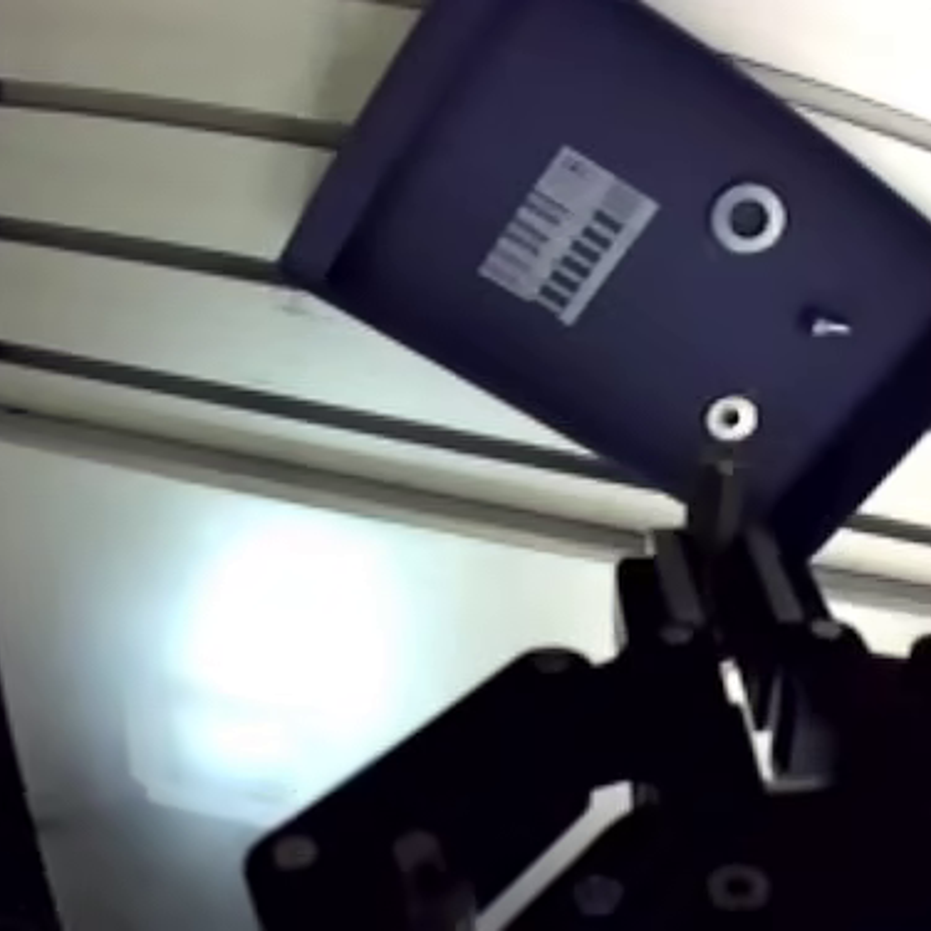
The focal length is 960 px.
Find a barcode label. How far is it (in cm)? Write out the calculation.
Location: (573, 231)
Edges: (526, 301), (613, 171)
Size in pixels = √((613 − 526)² + (301 − 171)²) = 156 px
True size ≈ 5.1 cm
Depth = focal length × true size / size in pixels = 960 × 5.1 / 156 = 31.4 cm
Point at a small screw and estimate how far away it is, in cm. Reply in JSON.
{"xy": [830, 318], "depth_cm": 30.8}
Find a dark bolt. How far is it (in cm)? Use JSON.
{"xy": [726, 496], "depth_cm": 16.8}
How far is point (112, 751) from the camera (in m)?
0.41
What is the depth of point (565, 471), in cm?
34.9
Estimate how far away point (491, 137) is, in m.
0.28
